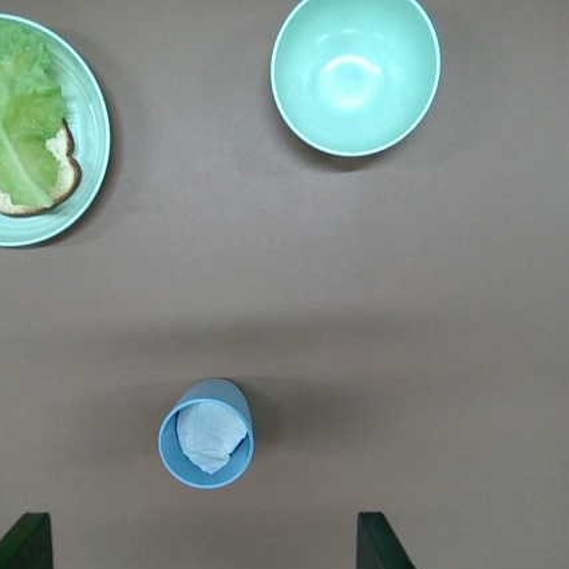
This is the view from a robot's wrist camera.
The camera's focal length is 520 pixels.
In image terms, the vertical direction the blue cup must move to reach the green bowl at <355, 66> is up.
In the image, the sideways direction away from the green bowl at <355, 66> for the gripper is left.
Horizontal move in the image needed to bring the green bowl at <355, 66> to the blue cup: left.
